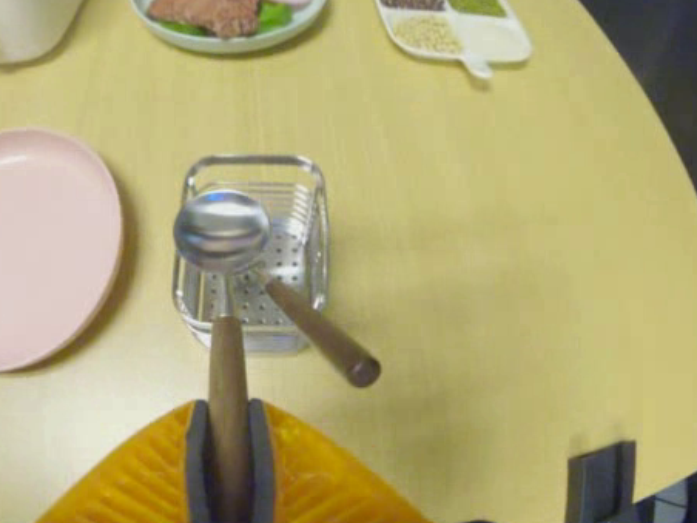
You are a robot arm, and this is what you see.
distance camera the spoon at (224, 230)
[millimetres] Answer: 228
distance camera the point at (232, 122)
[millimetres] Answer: 395
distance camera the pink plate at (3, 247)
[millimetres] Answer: 316
